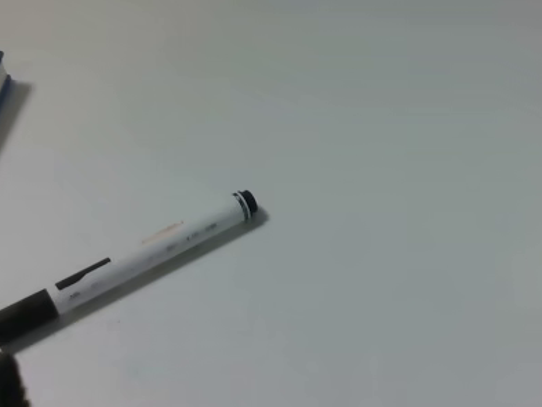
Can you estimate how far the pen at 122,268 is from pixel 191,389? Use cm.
Roughly 7.2 centimeters
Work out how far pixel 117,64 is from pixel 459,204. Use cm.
Roughly 23.4 centimeters
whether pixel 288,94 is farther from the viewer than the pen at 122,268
Yes
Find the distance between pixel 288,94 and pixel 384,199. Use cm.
Roughly 10.0 centimeters
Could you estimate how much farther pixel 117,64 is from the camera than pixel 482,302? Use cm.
Roughly 12.6 centimeters
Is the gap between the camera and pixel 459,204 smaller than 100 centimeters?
Yes
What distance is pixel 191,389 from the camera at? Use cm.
Roughly 38.4 centimeters
